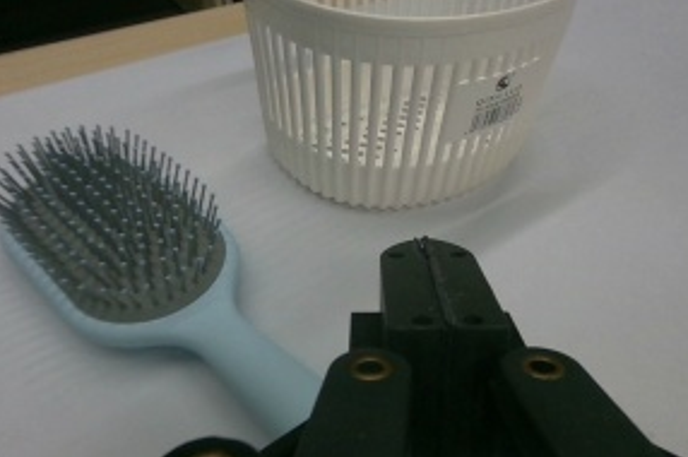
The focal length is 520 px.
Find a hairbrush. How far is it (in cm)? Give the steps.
Position in the image: (116, 248)
Edges: (95, 339), (221, 224)
Size in pixels = sqrt((221 - 95)^2 + (339 - 224)^2) = 171 px
Real size ≈ 6.9 cm
Depth = focal length * real size / size in pixels = 520 * 6.9 / 171 = 21.0 cm
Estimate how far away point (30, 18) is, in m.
1.828
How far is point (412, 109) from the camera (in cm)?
21.5
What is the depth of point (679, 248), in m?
0.273
